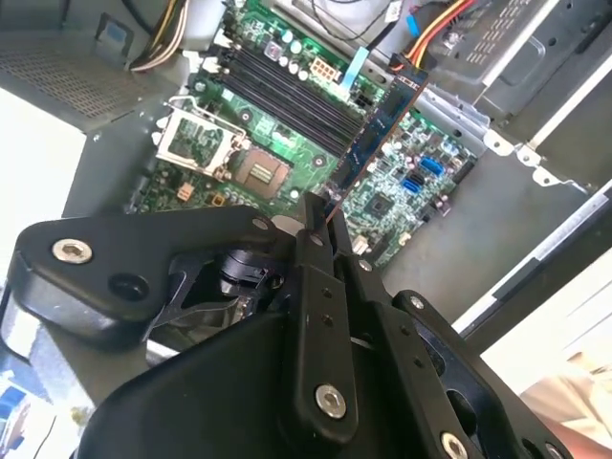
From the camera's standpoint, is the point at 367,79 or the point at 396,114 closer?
the point at 396,114

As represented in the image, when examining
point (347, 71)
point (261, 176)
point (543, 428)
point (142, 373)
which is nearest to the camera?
point (142, 373)

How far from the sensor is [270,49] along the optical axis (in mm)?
290

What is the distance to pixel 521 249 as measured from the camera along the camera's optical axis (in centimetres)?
24.9

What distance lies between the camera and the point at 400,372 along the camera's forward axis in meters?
0.07

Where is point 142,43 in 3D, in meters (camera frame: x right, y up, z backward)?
(-0.132, 0.151, -0.304)

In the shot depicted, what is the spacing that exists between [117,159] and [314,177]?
0.538 ft

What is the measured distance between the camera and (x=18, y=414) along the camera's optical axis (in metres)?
0.31

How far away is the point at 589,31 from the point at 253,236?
1.119 ft

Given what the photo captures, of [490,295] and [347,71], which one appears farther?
[347,71]

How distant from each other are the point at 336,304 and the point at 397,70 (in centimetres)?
25.0

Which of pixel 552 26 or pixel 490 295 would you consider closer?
pixel 490 295

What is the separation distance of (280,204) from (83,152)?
189 mm

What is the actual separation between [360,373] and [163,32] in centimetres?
30.7

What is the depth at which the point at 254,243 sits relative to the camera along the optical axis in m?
0.10

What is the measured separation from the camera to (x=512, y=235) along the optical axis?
10.30 inches

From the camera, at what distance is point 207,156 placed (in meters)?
0.34

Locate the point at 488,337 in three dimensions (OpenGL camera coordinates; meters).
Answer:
(0.111, -0.066, -0.228)

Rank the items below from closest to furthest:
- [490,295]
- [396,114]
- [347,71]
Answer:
[396,114] → [490,295] → [347,71]

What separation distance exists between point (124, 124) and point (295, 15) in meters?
0.16

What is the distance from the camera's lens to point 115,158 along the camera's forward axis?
25.4 cm

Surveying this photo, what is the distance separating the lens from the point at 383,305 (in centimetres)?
9.7

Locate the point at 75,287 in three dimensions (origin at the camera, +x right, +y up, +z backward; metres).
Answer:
(-0.039, -0.010, -0.064)
